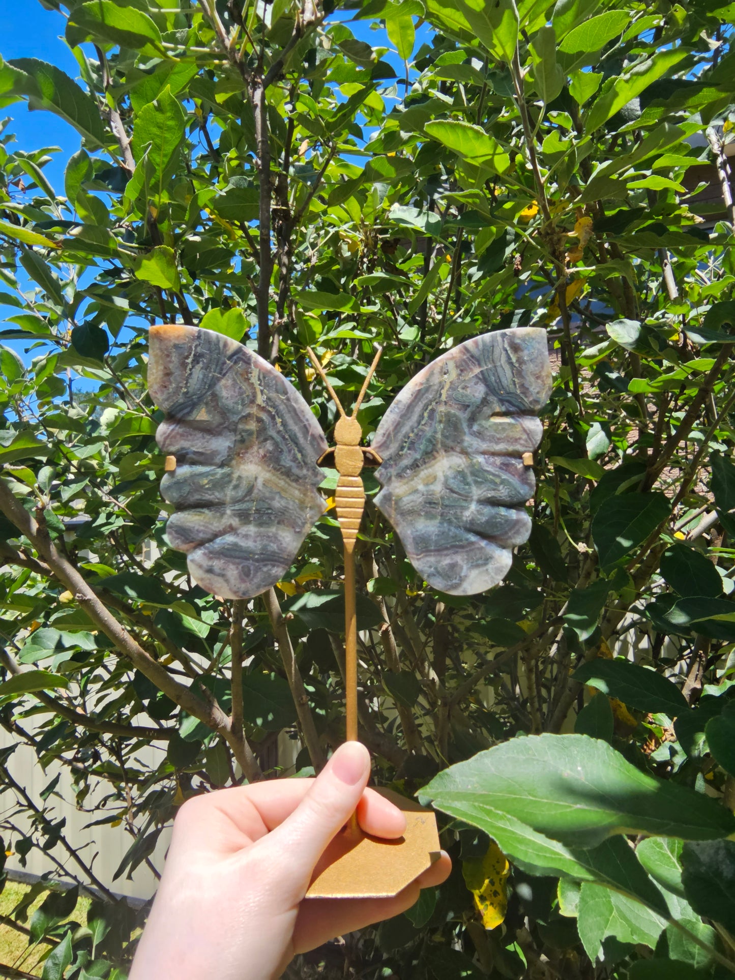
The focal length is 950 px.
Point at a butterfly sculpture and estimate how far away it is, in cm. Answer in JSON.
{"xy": [281, 499], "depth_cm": 37.4}
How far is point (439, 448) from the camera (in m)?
0.383
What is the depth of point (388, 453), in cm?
38.0
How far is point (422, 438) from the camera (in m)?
0.381
